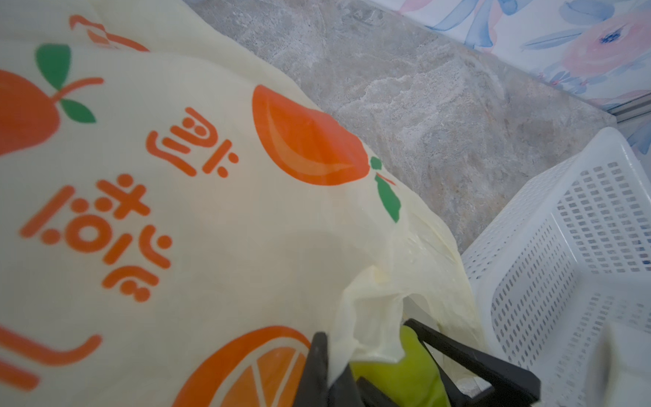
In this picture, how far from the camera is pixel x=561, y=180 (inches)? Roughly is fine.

Around 11 inches

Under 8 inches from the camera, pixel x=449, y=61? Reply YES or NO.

NO

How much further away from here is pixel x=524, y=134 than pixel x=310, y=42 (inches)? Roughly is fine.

Around 5 inches

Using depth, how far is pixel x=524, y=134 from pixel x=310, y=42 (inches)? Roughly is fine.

Around 15 inches

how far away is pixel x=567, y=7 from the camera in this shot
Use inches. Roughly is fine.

Around 14 inches

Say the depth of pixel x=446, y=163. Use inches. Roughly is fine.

Around 13 inches

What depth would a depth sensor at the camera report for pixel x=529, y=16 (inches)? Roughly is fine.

Around 14 inches

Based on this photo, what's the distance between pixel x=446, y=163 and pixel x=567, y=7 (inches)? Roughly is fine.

Around 11 inches

